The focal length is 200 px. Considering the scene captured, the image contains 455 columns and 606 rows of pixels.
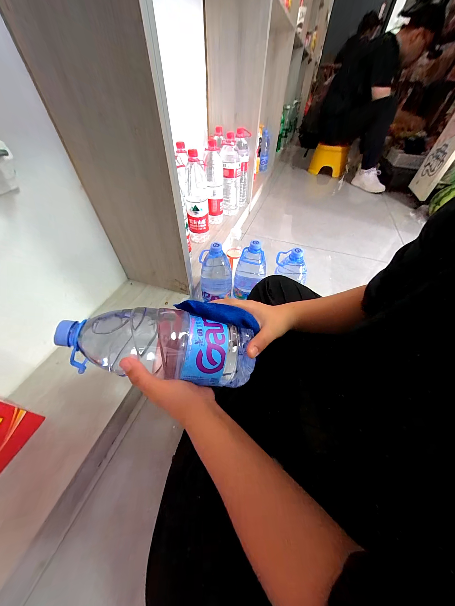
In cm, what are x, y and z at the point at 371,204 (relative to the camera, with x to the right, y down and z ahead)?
(98.0, -67.1, 134.0)

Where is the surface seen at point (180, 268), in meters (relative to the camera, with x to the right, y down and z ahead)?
(-0.135, -0.101, 0.572)

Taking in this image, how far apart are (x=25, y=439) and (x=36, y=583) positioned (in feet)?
0.70

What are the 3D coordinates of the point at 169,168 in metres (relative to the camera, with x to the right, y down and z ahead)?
(-0.123, -0.284, 0.416)

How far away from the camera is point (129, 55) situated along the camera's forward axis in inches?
11.66

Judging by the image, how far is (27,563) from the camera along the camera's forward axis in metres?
0.31

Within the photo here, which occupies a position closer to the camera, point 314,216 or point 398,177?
point 314,216

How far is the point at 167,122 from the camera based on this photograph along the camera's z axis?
36.3 cm

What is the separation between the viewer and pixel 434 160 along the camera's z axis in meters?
1.15

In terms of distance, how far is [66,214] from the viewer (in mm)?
453

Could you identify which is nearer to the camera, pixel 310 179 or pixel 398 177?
pixel 398 177

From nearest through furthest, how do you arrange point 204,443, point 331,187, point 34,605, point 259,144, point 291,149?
point 204,443, point 34,605, point 259,144, point 331,187, point 291,149

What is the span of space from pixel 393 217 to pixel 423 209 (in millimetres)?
199

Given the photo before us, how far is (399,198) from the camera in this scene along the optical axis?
4.366ft

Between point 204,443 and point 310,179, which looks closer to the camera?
point 204,443

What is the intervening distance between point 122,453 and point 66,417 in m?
0.15

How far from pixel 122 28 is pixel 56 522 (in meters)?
0.78

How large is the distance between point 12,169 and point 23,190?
3.4cm

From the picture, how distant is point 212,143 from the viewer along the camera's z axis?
0.74 meters

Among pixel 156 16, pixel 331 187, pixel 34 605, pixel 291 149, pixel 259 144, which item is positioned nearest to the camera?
pixel 34 605

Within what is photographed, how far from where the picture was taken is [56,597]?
1.047ft

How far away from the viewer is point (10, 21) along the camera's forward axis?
0.978 ft

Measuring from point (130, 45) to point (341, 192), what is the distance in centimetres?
168.9
